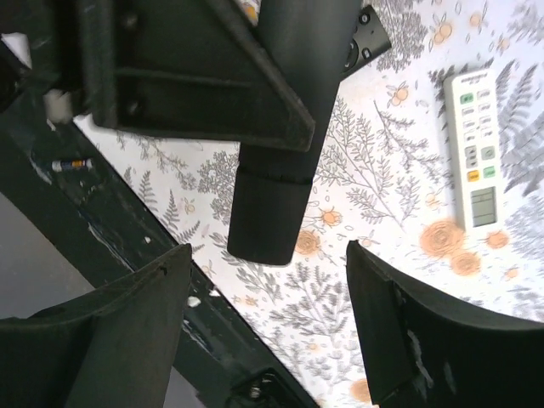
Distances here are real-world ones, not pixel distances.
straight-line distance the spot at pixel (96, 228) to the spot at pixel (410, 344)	36.6 centimeters.
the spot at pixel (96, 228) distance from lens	36.6 centimeters.
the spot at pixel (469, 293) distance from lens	36.4 centimeters.
